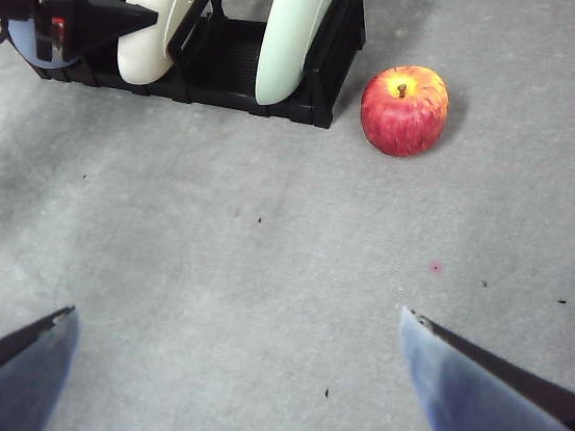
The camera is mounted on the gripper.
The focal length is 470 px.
(1) tool tip to the apple at (406, 110), distance please
A. 18.2 cm
B. 29.9 cm
Solution: B
